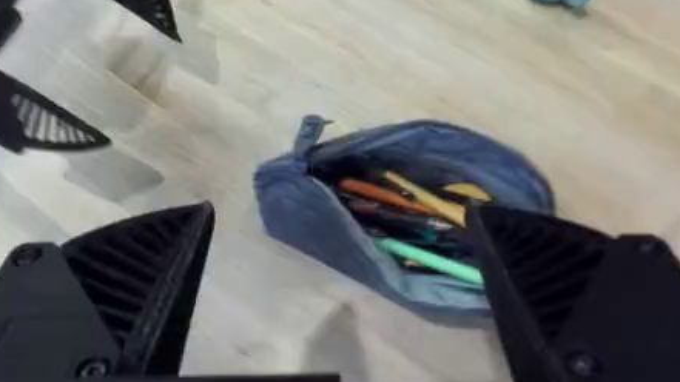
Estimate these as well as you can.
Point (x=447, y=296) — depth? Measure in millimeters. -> It's roughly 406mm from the lens.
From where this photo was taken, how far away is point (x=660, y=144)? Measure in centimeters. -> It's roughly 47.9cm from the lens.
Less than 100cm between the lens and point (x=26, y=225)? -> Yes.
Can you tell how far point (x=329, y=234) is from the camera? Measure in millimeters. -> The camera is 430mm from point (x=329, y=234).
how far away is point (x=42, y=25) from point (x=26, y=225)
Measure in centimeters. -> Roughly 20.7cm.
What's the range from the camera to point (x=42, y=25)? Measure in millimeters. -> Close to 554mm.
